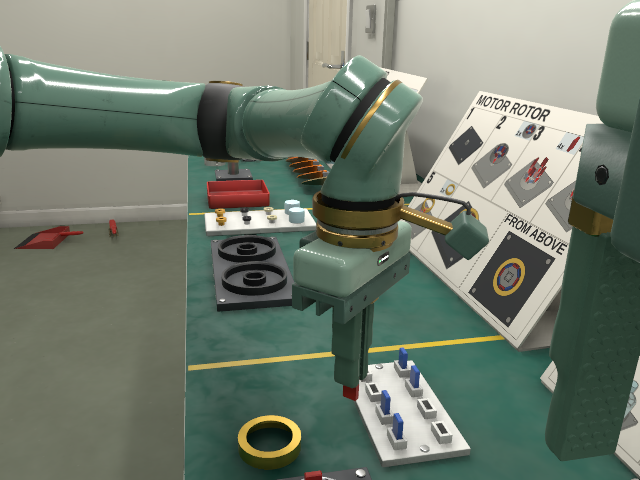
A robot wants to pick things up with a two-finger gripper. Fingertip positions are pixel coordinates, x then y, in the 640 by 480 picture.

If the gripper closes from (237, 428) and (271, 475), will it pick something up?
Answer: Yes

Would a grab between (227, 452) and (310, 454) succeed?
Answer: Yes

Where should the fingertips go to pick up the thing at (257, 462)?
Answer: [[226, 446], [312, 442]]

